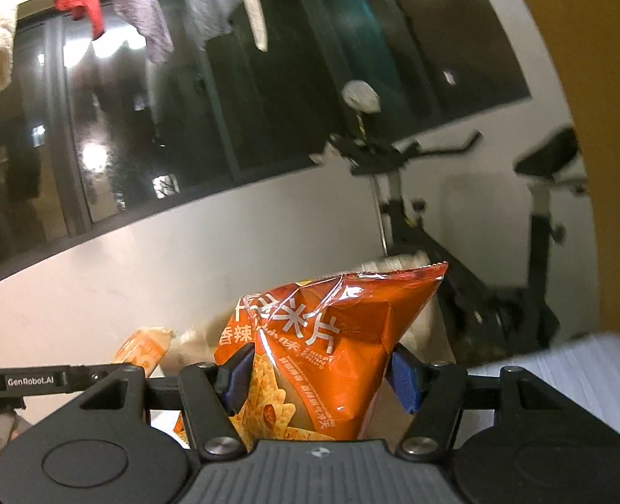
| camera-to-orange chip bag located at (323,350) distance (cm) | 11.5 |
| Euclidean distance the point at (63,258) to the point at (67,252) (cm) | 2.5 |
| the point at (67,252) depth estimate (cm) | 101.7 |
| more remote of the point at (63,258) and the point at (318,160) | point at (318,160) |
